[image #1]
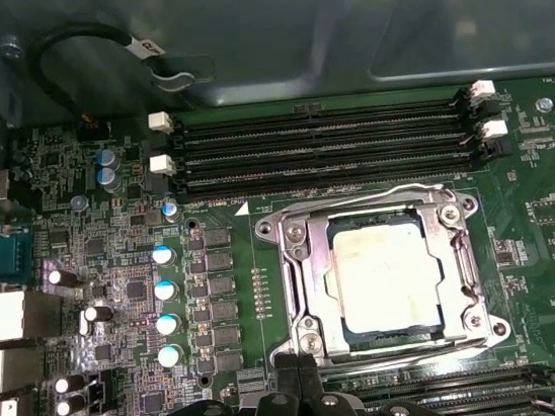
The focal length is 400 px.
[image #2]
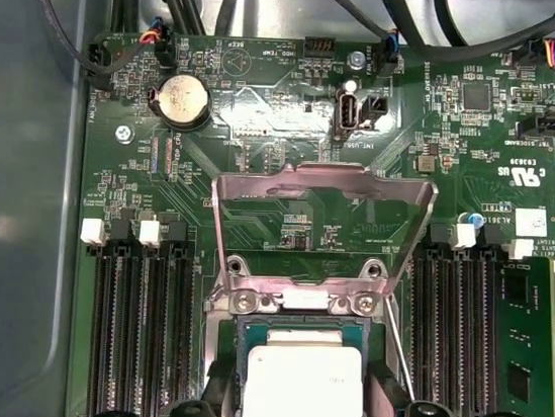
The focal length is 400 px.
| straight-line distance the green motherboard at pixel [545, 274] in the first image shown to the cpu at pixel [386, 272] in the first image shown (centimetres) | 7 |
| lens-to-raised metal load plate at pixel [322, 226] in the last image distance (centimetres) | 16 |
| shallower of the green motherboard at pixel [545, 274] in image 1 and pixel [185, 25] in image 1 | pixel [185, 25] in image 1 |
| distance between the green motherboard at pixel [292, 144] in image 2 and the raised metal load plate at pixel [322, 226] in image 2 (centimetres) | 4 |
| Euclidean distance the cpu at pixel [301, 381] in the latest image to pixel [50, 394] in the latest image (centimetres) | 9 |
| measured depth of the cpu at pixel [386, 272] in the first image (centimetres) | 17 |
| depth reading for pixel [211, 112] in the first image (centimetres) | 19 |
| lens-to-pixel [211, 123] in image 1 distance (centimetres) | 19 |
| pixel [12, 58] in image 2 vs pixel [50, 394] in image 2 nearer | pixel [12, 58] in image 2 |
